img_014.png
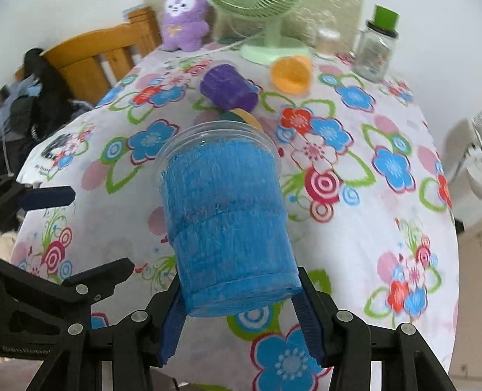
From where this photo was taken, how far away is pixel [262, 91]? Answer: roughly 377 millimetres
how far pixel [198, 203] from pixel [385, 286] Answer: roughly 234 millimetres
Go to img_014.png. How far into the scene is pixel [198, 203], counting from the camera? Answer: roughly 90 millimetres
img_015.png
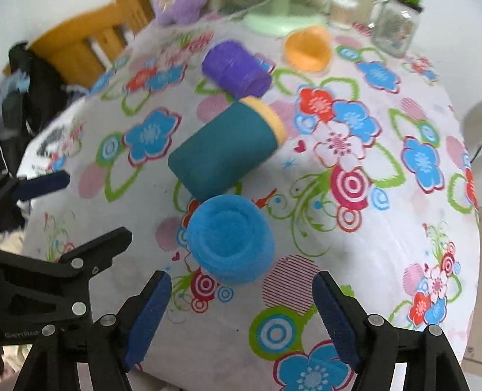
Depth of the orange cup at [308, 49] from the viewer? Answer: roughly 274 millimetres
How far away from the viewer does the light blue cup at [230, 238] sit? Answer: roughly 143 millimetres
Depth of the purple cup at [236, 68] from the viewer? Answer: roughly 241 millimetres
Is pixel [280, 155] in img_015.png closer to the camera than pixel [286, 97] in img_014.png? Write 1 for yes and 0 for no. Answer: 1
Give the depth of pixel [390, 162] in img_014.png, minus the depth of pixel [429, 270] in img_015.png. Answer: 106 millimetres
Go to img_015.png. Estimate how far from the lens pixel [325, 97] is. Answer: roughly 278 millimetres
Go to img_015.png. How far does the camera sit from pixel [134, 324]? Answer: roughly 67 millimetres
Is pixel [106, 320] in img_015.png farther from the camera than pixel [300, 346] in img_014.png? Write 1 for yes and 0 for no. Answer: 0
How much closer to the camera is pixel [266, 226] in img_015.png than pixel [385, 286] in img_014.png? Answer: 57 millimetres
